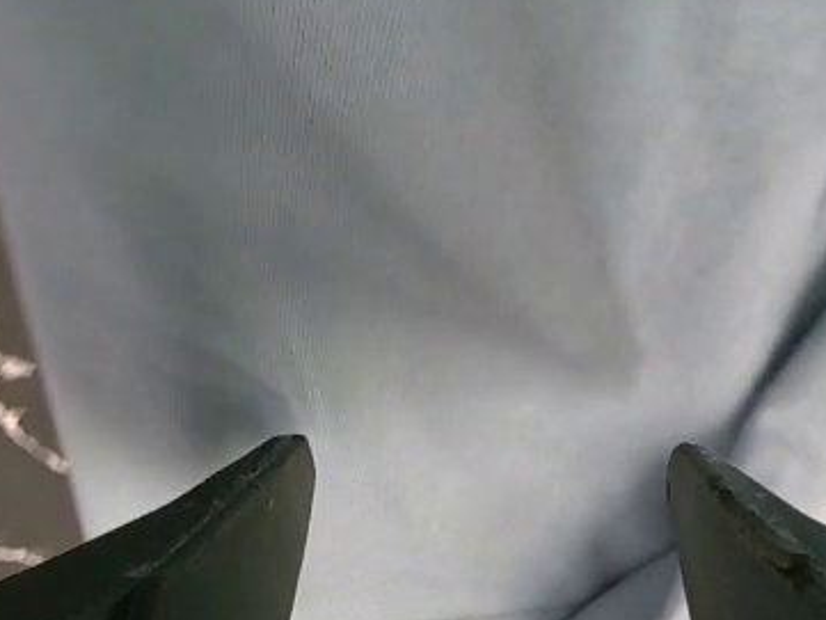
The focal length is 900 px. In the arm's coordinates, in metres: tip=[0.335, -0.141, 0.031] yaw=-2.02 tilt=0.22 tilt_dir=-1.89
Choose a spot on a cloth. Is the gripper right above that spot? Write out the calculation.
Cloth: at (504, 142)
Spot straight below the gripper: (469, 383)
Offset right in the picture ~ 0.005 m
Offset up in the picture ~ 0.051 m
Picture right, in the arm's axes = (cos(yaw), sin(yaw)) = (cos(-2.02), sin(-2.02)) = (-0.434, -0.901)
Picture up, in the arm's axes = (-sin(yaw), cos(yaw)) = (0.901, -0.434)
Move = offset right * picture right + offset up * picture up = 0.005 * (-0.434, -0.901) + 0.051 * (0.901, -0.434) = (0.044, -0.027) m
Goal = tip + move = (0.335, -0.141) + (0.044, -0.027) = (0.379, -0.168) m
Length of the move = sqrt(0.044**2 + (-0.027)**2) = 0.052 m
Lined up (within 0.02 m)? 0.052 >= 0.02, so no
